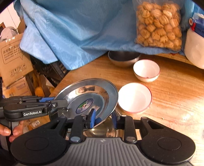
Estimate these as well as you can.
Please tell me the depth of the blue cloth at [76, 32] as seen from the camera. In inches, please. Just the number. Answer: 13.2
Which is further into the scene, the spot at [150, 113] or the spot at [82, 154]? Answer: spot at [150, 113]
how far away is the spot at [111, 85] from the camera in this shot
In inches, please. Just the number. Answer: 6.9
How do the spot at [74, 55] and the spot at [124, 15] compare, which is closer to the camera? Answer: spot at [124, 15]
